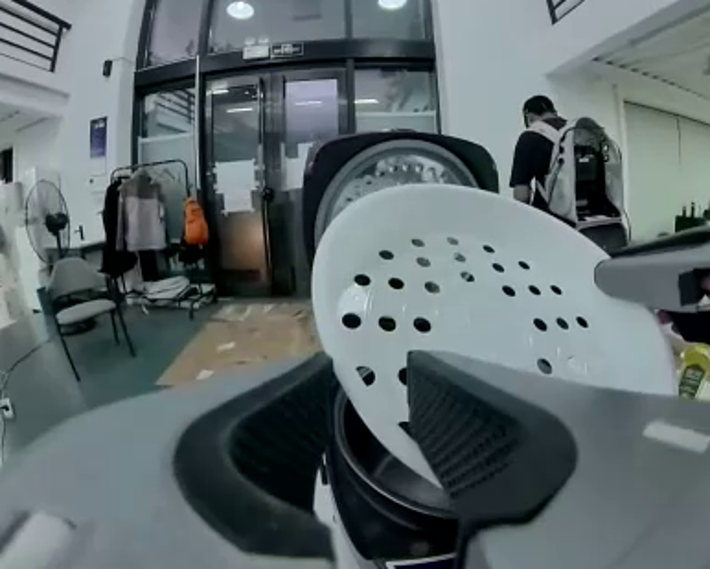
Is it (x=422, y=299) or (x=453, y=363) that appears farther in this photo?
(x=422, y=299)

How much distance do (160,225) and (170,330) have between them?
3.640 ft

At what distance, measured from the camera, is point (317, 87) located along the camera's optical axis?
2311 millimetres

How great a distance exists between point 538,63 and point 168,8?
14.385ft

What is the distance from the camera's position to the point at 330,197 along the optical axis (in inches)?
11.60

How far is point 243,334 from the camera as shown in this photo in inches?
90.14

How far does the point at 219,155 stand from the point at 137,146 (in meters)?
1.138

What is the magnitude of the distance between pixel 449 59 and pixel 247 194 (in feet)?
8.068

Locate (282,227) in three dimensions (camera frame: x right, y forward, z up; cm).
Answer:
(-76.2, 280.0, 57.6)

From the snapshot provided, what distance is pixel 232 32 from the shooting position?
2.077 meters

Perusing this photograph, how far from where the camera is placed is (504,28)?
5.952 ft

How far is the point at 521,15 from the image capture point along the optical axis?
1.739 m

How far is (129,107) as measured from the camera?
7.347ft

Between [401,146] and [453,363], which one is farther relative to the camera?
[401,146]

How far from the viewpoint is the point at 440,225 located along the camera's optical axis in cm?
15.7

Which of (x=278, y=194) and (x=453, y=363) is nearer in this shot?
(x=453, y=363)

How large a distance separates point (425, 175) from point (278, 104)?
278.3 centimetres

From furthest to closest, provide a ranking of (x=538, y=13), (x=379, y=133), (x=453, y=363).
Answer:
(x=538, y=13) > (x=379, y=133) > (x=453, y=363)

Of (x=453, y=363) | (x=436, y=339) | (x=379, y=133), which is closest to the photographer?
(x=453, y=363)

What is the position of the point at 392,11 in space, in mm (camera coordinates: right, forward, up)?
(389, 2025, 2839)

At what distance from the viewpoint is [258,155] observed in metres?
2.546

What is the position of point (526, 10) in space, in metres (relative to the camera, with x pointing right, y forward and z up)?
(1.856, 1.706, 2.787)

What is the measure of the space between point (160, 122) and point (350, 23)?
7.904 ft
